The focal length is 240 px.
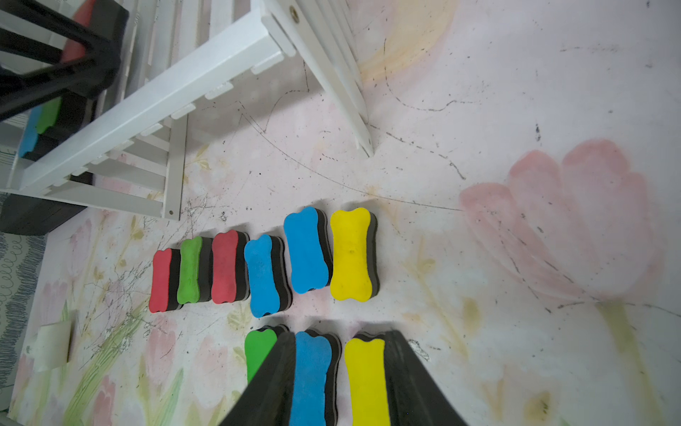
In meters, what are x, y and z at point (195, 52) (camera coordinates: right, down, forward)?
(-0.077, -0.079, 0.129)

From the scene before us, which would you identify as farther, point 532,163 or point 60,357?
point 60,357

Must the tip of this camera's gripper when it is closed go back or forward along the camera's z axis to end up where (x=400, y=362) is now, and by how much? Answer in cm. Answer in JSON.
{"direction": "back", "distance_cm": 2.0}

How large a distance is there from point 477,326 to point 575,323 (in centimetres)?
5.5

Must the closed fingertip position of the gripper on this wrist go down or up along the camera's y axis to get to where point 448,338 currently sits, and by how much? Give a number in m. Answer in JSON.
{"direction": "down", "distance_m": 0.039}

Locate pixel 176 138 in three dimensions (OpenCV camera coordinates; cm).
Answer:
(-24.2, -9.9, 36.1)

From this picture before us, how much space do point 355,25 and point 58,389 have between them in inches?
26.21

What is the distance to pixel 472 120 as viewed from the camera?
0.653 ft

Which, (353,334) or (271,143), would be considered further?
(271,143)

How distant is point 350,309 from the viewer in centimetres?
21.0

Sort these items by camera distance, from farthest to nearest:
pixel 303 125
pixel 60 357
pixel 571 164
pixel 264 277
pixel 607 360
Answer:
pixel 60 357 → pixel 303 125 → pixel 264 277 → pixel 571 164 → pixel 607 360

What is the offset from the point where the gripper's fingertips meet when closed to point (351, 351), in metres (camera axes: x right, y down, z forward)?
(0.011, 0.053, 0.089)

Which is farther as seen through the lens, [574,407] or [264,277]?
[264,277]

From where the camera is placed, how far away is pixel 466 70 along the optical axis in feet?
0.689

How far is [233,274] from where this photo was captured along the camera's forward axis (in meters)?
0.250

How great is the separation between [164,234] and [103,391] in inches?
8.51

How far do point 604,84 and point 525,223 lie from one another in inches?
4.16

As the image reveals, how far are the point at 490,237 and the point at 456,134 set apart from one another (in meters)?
0.083

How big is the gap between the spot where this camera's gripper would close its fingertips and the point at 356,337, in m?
0.107

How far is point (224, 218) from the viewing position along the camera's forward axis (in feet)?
0.988

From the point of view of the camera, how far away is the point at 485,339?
16.6cm

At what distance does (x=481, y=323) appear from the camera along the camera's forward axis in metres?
0.169

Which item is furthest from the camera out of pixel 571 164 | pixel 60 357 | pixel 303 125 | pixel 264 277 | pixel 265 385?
pixel 60 357

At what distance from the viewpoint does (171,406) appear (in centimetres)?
27.4

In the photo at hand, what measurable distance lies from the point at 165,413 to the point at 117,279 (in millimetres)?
211

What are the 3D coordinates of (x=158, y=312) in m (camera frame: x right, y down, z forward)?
(-0.237, 0.130, 0.317)

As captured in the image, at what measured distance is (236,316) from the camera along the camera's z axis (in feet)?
0.860
